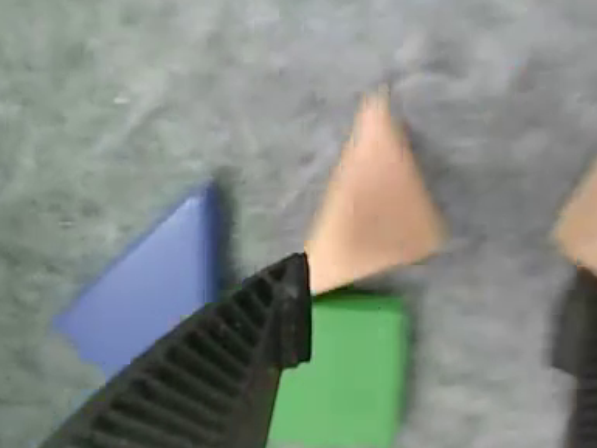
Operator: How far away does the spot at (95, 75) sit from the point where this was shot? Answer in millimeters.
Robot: 139
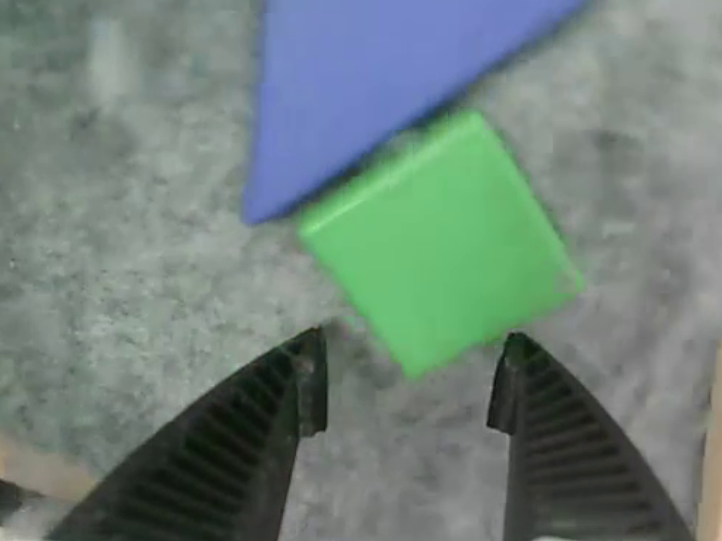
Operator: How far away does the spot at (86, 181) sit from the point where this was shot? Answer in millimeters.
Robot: 109
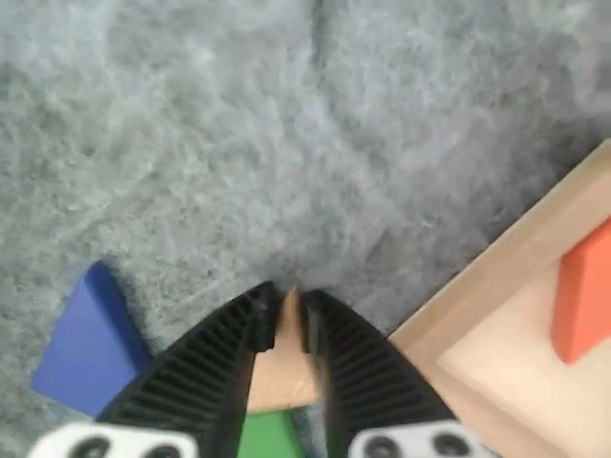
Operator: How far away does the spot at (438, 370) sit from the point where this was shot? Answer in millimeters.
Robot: 126
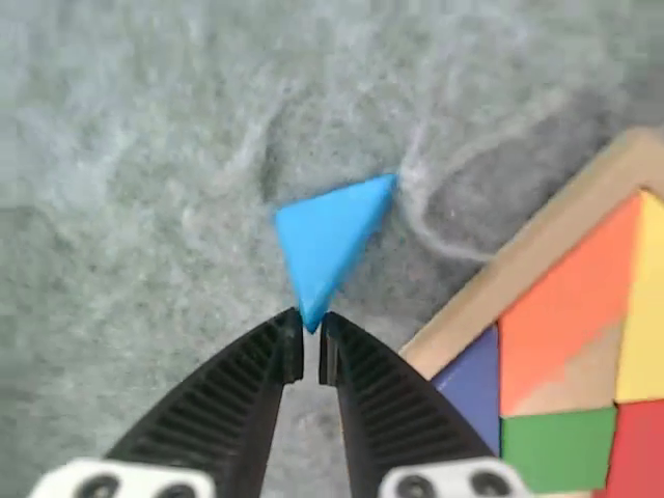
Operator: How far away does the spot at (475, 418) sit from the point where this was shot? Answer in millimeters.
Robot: 150
